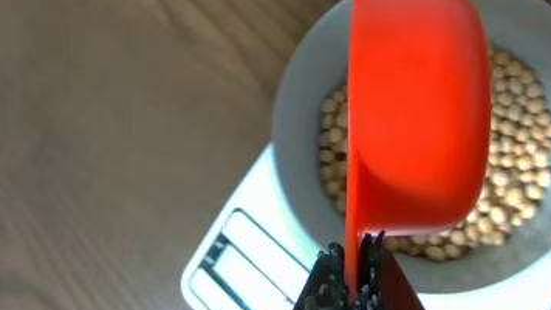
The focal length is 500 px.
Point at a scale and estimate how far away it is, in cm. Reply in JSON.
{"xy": [243, 278], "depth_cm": 26.0}
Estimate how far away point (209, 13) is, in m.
0.324
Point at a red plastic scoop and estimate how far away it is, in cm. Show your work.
Position in the image: (418, 62)
Endpoints: (349, 134), (488, 137)
Span in the image = √((488 - 349)² + (137 - 134)²) = 139 px
Physical span ≈ 2.7 cm
Depth = focal length × physical span / span in the image = 500 × 2.7 / 139 = 9.7 cm
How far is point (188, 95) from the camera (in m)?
0.316
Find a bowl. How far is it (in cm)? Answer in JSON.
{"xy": [528, 30], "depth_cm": 18.8}
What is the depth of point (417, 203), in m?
0.096
